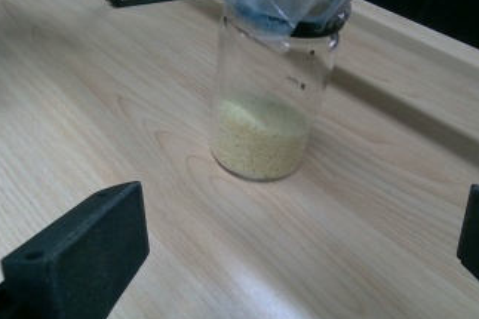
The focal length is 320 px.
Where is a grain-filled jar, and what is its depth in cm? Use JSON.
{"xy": [276, 46], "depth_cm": 12.8}
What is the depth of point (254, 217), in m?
0.168
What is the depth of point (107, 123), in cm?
19.9
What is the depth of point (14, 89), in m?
0.205
